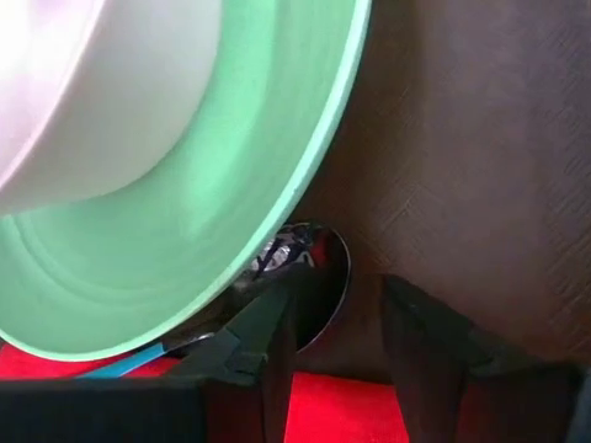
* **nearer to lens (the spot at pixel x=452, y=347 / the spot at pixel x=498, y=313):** the spot at pixel x=452, y=347
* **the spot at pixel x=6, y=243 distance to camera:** 21 cm
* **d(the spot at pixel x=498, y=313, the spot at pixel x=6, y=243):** 24 cm
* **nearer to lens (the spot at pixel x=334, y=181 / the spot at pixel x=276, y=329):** the spot at pixel x=276, y=329
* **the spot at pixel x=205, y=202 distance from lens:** 17 cm
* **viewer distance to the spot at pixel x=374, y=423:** 12 cm
